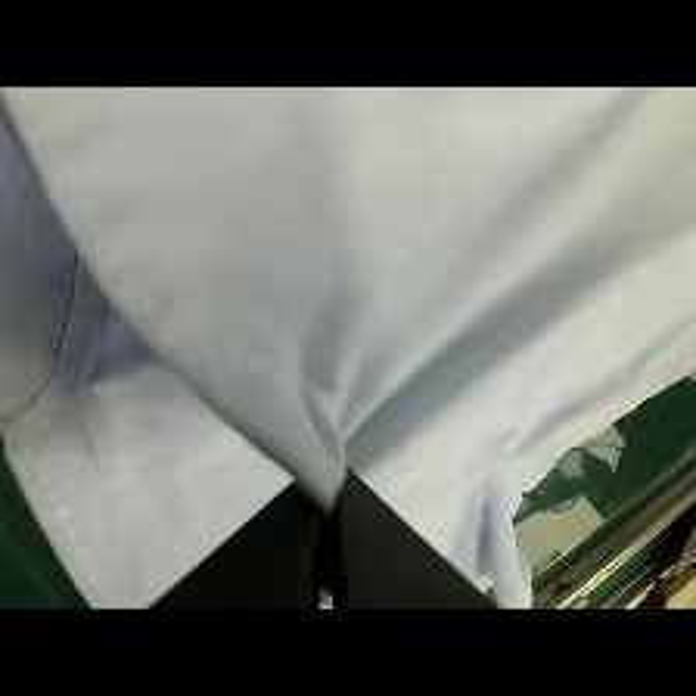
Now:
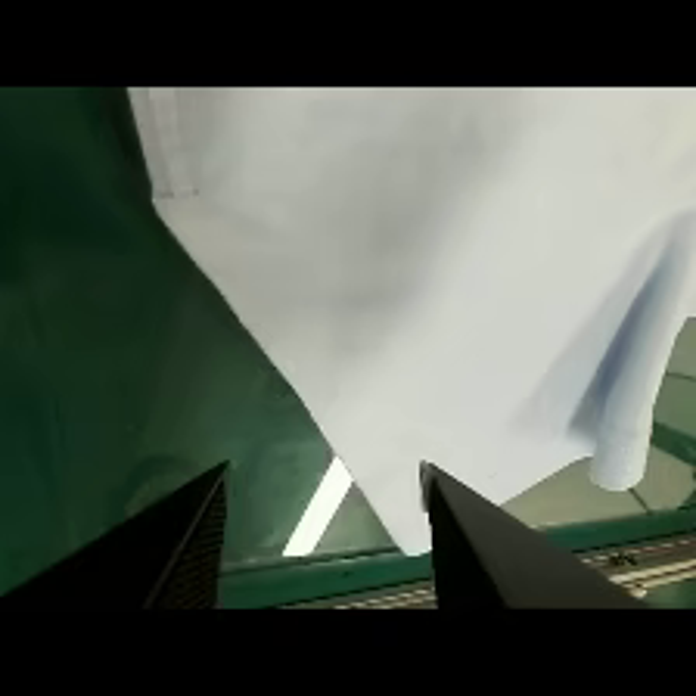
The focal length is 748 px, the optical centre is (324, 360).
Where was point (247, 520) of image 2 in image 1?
out of view
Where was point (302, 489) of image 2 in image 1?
out of view
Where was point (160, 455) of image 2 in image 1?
out of view
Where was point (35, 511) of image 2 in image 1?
out of view
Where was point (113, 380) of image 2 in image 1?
out of view
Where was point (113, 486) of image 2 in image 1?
out of view
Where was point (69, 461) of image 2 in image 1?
out of view
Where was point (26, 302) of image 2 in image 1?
out of view
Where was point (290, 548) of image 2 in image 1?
out of view
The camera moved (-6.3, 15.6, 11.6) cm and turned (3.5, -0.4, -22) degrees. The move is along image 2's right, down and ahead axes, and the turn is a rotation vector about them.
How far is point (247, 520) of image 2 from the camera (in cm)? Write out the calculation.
Match in image 1: out of view, so can't triangulate
Depth by eye ~ 28.1 cm
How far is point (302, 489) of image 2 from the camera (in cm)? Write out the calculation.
Match in image 1: out of view, so can't triangulate
Depth by eye ~ 28.2 cm
